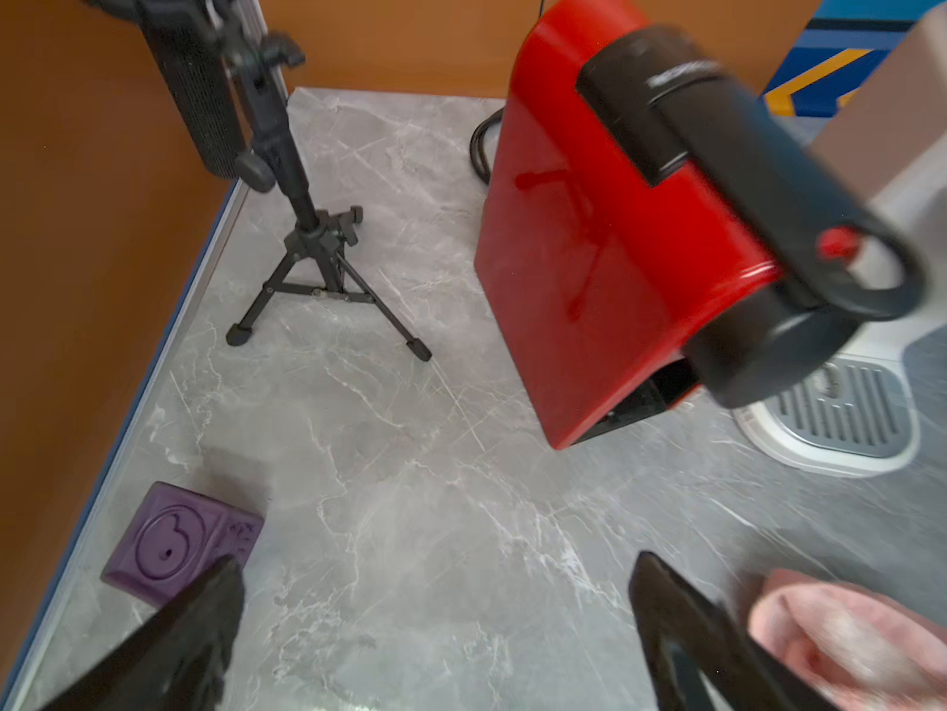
Operator: quick one: wrist camera frame, up or down for the fingers to point at the crumpled pink cloth seen at column 855, row 641
Robot: Down
Operator: Could you estimate how far the purple block seen at column 183, row 540 is from the camera?
Robot: 228 mm
Operator: From the end effector's own viewpoint, up or down to point at the small tripod seen at column 308, row 247?
Robot: Up
